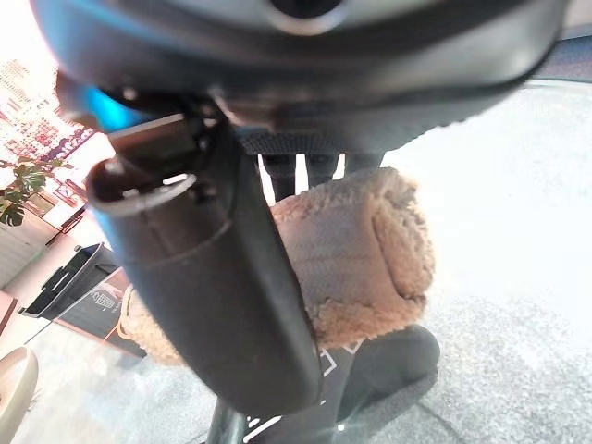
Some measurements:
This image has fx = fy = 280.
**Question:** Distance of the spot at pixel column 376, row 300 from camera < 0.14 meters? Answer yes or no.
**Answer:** Yes.

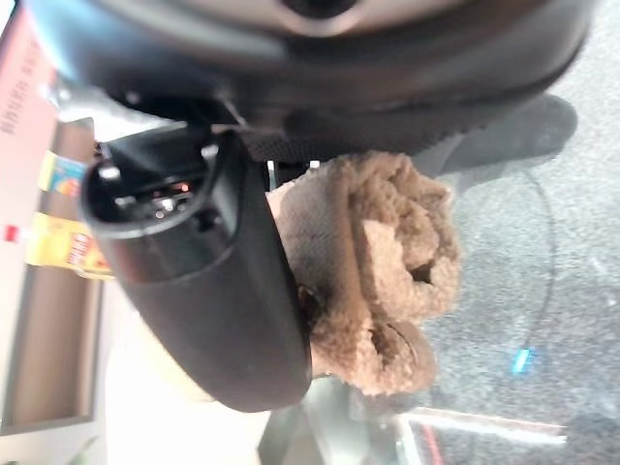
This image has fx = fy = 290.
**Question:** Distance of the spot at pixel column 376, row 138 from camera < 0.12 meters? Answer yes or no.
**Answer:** Yes.

